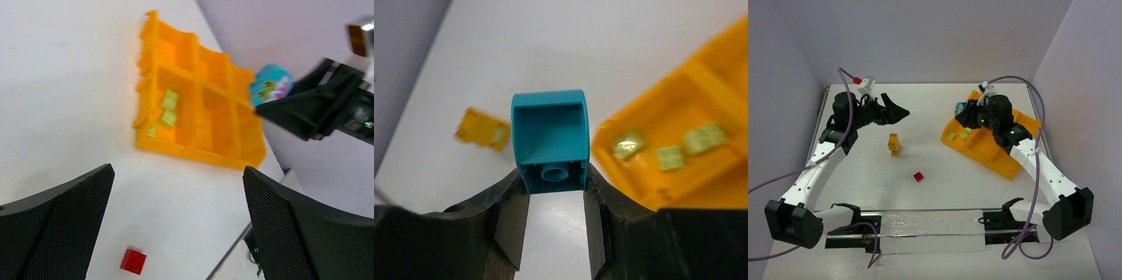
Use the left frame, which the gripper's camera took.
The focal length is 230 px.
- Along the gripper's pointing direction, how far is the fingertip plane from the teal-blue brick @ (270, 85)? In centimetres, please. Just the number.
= 16.6
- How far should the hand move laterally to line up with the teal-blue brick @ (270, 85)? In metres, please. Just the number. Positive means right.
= 0.114
